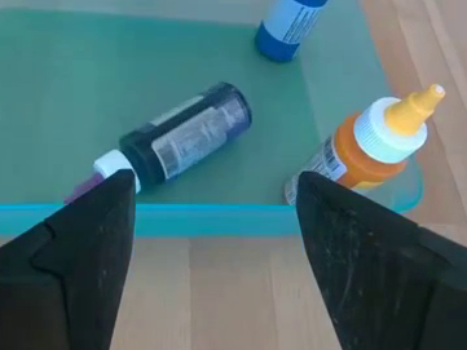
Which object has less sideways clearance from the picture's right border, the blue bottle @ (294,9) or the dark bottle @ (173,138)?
the blue bottle
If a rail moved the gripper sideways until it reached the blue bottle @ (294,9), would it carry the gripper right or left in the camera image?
right
